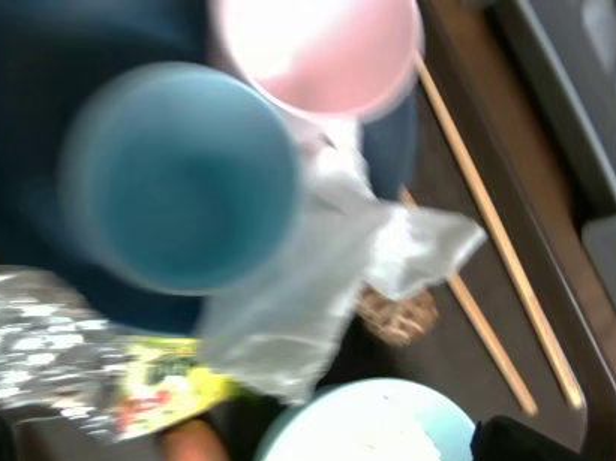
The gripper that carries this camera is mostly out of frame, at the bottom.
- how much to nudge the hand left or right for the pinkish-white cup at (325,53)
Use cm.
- Just about 3.1 cm to the right.
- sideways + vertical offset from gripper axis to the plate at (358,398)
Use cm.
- Aligning the claw with the plate at (358,398) in the gripper's frame takes 5.3 cm to the right and 8.5 cm down.
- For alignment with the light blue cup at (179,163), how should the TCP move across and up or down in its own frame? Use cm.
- It's 2.4 cm to the left and 3.1 cm up.
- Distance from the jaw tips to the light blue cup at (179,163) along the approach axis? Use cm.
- Around 9.9 cm forward.
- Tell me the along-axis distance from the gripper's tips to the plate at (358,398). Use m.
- Estimated 0.111 m.
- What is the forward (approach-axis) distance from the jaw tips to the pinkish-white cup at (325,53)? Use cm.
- 13.6 cm more.
